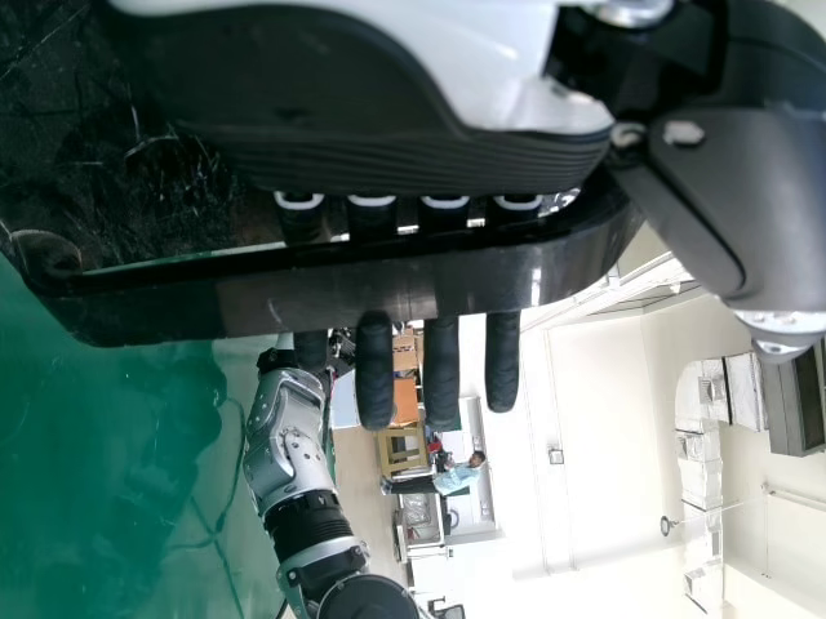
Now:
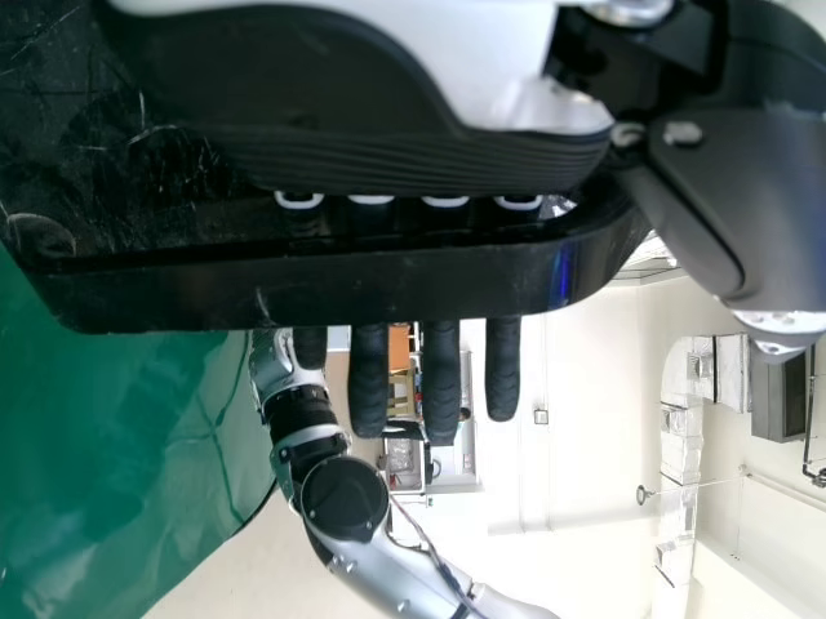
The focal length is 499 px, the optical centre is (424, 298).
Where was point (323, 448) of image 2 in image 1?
[338, 566]
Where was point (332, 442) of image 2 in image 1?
[348, 558]
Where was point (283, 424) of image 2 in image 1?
[288, 542]
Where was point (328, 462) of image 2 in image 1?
[345, 584]
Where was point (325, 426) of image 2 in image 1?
[338, 539]
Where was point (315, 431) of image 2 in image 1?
[327, 546]
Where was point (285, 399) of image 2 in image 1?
[289, 509]
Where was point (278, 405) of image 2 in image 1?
[280, 517]
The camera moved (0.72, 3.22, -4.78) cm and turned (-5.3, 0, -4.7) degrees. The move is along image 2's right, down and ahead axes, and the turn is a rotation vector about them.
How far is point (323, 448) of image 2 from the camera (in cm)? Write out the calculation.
Match in image 1: (338, 566)
Lens distortion: too large to triangulate
Depth by eye ~ 36.9 cm
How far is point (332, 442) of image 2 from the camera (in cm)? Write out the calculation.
Match in image 1: (348, 558)
Lens distortion: too large to triangulate
Depth by eye ~ 37.5 cm
